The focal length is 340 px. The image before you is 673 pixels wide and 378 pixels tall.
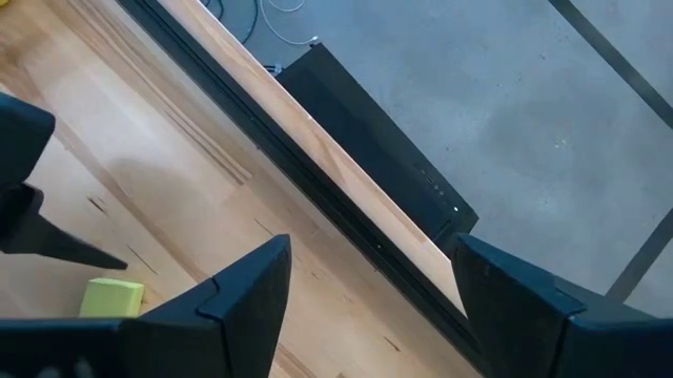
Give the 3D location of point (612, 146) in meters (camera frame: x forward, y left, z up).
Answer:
(1.340, -1.064, 0.170)

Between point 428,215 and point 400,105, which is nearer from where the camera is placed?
point 428,215

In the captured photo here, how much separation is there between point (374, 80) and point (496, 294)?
1.231 m

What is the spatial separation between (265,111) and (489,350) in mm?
204

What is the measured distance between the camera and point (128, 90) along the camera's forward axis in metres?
0.246

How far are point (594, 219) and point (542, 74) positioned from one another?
0.598 m

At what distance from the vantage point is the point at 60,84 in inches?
9.43

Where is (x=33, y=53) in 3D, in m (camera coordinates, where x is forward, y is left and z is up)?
(0.239, 0.219, 0.096)

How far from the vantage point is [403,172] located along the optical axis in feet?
1.969

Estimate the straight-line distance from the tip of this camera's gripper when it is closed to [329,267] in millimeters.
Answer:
149

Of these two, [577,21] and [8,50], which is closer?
[8,50]

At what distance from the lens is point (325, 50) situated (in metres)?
0.650

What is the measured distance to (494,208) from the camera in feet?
4.044

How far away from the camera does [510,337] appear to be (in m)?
0.075

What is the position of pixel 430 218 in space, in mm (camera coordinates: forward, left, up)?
(595, -151, -51)

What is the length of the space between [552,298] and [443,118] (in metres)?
1.263

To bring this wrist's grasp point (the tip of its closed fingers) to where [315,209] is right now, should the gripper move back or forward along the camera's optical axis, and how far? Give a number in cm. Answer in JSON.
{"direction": "forward", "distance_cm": 14.5}

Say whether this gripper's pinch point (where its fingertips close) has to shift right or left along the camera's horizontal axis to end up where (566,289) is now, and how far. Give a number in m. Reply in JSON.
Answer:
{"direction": "right", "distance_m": 0.035}

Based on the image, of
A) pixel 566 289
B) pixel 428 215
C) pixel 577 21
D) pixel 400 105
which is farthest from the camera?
pixel 577 21

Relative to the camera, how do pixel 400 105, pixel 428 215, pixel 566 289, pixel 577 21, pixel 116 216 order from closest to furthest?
pixel 566 289, pixel 116 216, pixel 428 215, pixel 400 105, pixel 577 21

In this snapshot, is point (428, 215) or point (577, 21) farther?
point (577, 21)

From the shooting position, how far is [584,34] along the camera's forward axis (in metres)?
1.390

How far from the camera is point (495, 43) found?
1325 mm

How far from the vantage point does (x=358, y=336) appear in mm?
248

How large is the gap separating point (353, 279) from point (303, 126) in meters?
0.118

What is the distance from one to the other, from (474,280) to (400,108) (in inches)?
47.21

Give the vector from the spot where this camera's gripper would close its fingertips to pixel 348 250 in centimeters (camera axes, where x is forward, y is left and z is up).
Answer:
(14.5, 0.7, -2.7)
